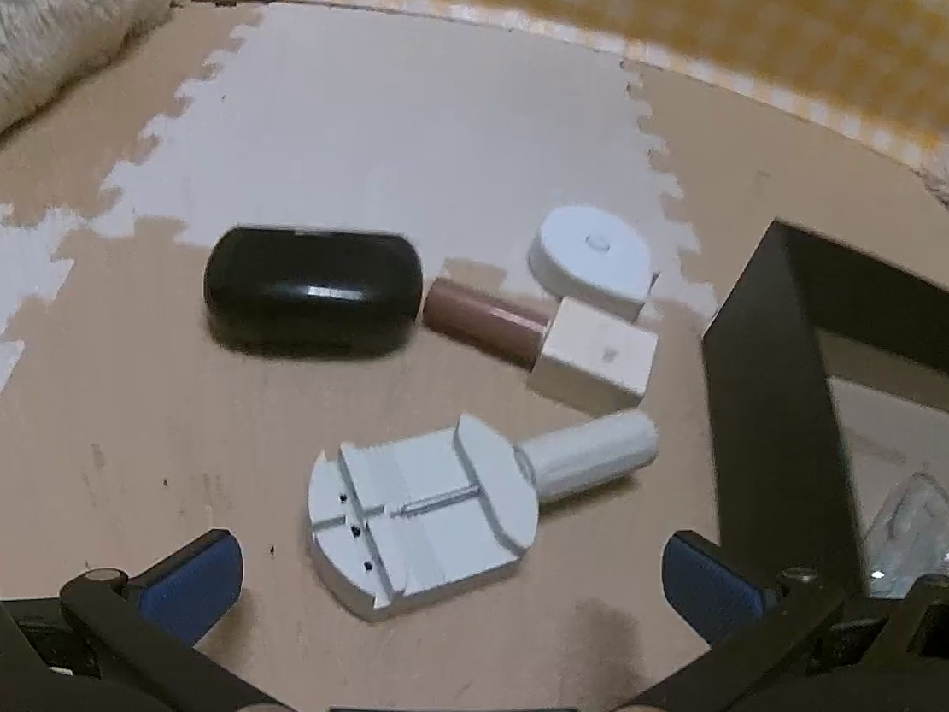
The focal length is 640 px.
Operator: Does the width of the white square block at pixel (593, 362) exceed 0.071 meters? Answer yes or no.
Robot: No.
Operator: How much distance separates the camera from the white square block at pixel (593, 362)? Give it in m. No need to be exact. Number only.
Robot: 0.21
